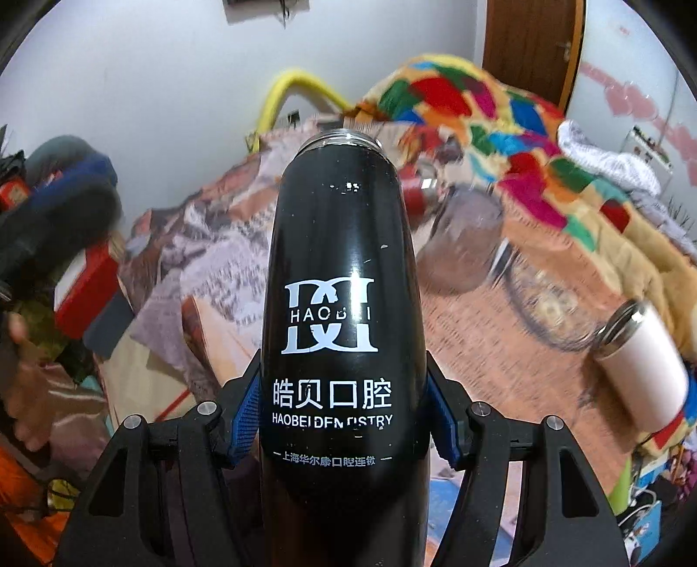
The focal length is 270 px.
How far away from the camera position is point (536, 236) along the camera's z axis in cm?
35.5

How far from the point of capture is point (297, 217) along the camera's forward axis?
0.094 metres

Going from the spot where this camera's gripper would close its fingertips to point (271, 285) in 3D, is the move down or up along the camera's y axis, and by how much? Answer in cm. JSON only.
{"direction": "up", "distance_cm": 3.8}

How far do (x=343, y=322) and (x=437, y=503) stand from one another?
7.79 inches

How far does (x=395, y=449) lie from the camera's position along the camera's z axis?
0.220 ft

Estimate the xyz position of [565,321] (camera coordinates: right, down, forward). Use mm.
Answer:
(239, 35, 209)

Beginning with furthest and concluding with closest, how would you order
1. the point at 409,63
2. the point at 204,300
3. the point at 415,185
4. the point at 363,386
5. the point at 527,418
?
the point at 409,63 → the point at 204,300 → the point at 415,185 → the point at 527,418 → the point at 363,386

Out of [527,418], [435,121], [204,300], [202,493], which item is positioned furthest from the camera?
[435,121]

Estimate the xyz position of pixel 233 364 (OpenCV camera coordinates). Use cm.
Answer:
(-10.4, 7.4, 24.2)

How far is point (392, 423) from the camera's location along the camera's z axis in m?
0.069

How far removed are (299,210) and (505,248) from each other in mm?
264

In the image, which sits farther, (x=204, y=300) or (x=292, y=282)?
(x=204, y=300)

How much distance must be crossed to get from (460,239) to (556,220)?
0.388 m

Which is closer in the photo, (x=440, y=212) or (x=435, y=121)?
(x=440, y=212)

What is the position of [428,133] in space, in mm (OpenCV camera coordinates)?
(175, -307, 451)

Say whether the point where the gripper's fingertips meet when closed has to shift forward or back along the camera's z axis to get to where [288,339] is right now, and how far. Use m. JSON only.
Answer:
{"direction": "back", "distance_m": 0.050}

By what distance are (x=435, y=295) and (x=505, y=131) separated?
680 mm

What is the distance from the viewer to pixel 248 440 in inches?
2.94

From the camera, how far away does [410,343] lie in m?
0.082

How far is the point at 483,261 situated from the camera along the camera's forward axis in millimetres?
221

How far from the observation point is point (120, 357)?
0.494 meters

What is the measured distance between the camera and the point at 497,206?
193mm

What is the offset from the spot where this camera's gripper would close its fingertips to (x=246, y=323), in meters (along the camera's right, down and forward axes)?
(-0.097, -0.001, 0.135)

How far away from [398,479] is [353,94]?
1.719 metres

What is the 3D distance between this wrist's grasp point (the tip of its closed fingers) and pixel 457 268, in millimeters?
156

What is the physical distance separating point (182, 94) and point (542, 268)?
1.265m
